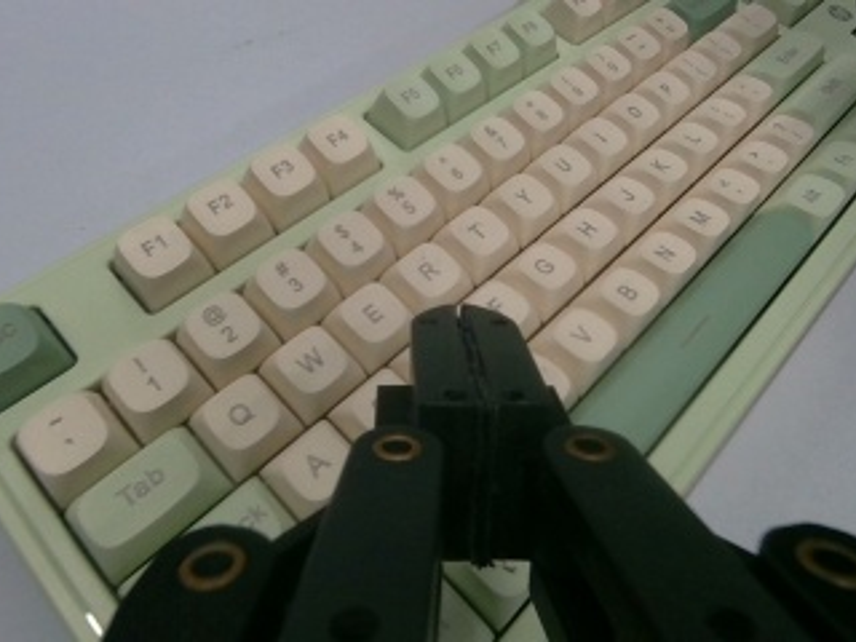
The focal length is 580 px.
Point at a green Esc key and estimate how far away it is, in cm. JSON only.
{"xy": [12, 354], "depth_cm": 12.0}
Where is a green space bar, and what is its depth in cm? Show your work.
Pixel: (643, 394)
Opposite edges: (672, 305), (725, 354)
Span in the image = sqrt((725 - 672)^2 + (354 - 305)^2) = 72 px
Actual span: about 1.7 cm
Distance = focal length * actual span / span in the image = 580 * 1.7 / 72 = 13.7 cm
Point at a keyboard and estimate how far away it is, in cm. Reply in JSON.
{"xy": [629, 169], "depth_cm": 17.3}
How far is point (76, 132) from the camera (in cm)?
21.2
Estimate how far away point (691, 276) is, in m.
0.16
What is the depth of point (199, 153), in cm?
20.9
